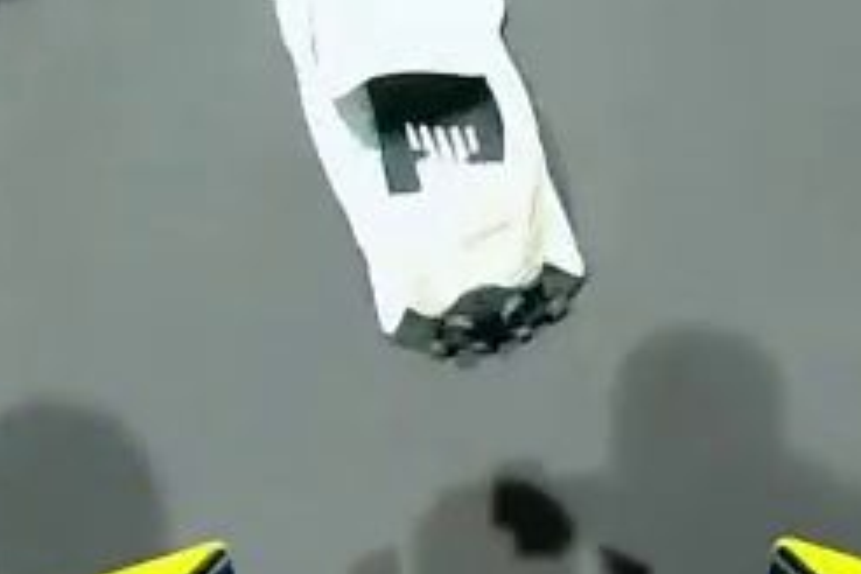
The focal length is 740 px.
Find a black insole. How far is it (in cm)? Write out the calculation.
Position in the image: (442, 117)
Edge pixels: (381, 138), (497, 113)
Apparent size = √((497 - 381)² + (138 - 113)²) = 119 px
Real size ≈ 4.6 cm
Distance from the camera = focal length × real size / apparent size = 740 × 4.6 / 119 = 28.6 cm
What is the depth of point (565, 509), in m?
0.313
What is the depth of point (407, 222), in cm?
26.0
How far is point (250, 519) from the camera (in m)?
0.323
